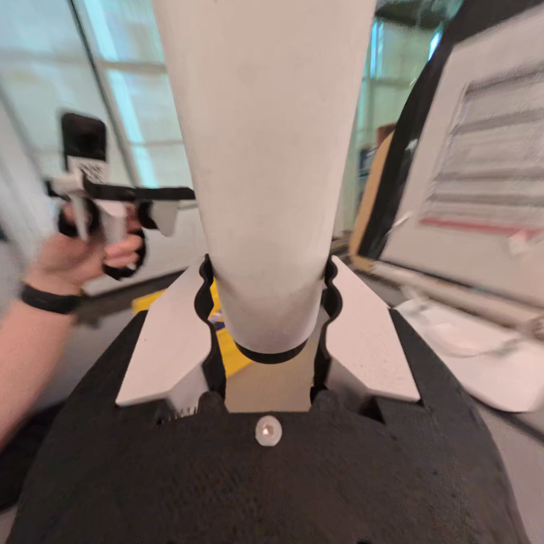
Estimate how far from the lens the surface at (93, 48) is. (Unit: mm)
Answer:
2010 millimeters, roughly.
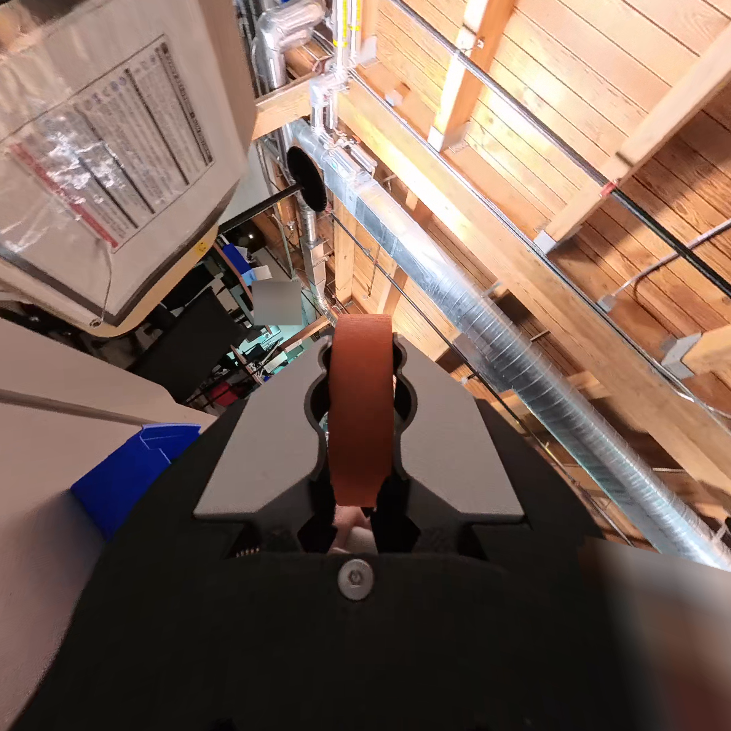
Estimate how far from the lens the wooden ceiling at (554, 198) is. (Unit: mm)
Answer:
2387 millimeters, roughly.
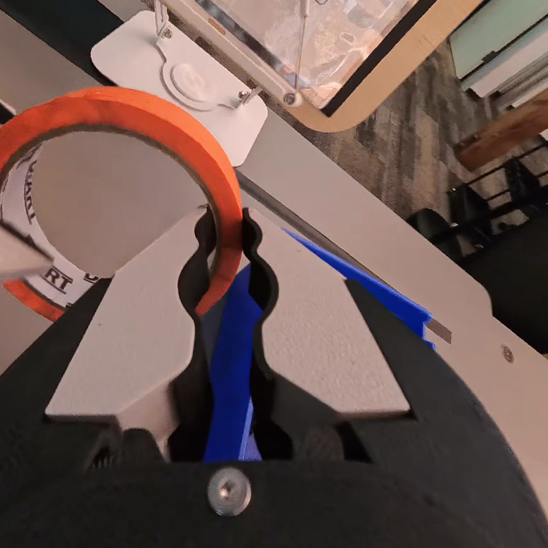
Estimate how far from the lens the surface at (168, 431) is. (Unit: mm)
Answer:
76 millimeters, roughly.
